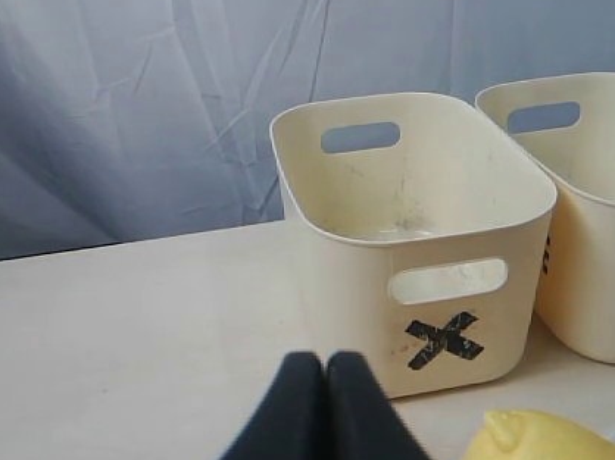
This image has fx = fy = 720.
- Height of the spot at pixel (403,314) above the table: 88 millimeters
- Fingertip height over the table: 295 millimeters
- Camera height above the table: 382 millimeters
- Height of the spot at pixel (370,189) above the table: 52 millimeters
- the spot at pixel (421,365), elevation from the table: 38 millimeters
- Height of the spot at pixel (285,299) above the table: 0 millimeters
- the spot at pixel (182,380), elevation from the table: 0 millimeters
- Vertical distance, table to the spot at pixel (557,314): 29 millimeters
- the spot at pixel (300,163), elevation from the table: 95 millimeters
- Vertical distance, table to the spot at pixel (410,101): 137 millimeters
